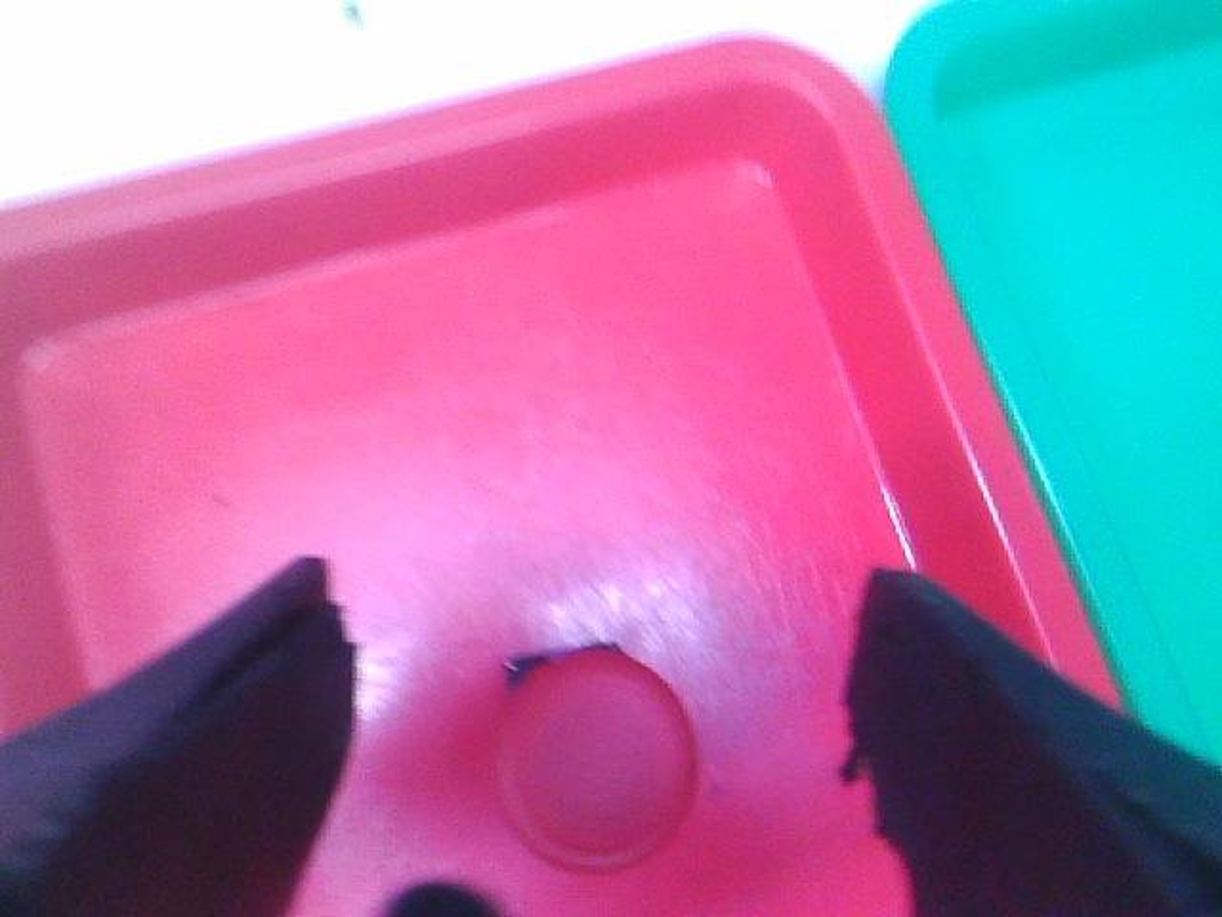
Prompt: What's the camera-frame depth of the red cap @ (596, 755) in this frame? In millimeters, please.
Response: 168

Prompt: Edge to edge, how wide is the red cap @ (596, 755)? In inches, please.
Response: 1.5

